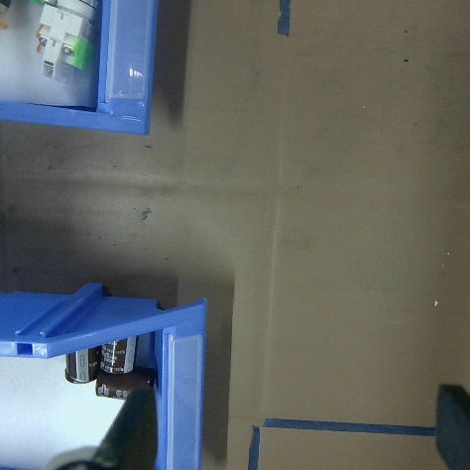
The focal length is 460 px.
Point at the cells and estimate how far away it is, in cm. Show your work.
Position in the image: (114, 360)
Opposite edges: (102, 355), (134, 355)
Apparent size = 134 - 102 = 32 px
Real size ≈ 2.7 cm
Distance from the camera = focal length × real size / apparent size = 460 × 2.7 / 32 = 38.8 cm
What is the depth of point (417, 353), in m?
0.457
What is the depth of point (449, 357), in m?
0.458
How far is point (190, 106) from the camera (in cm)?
40.9
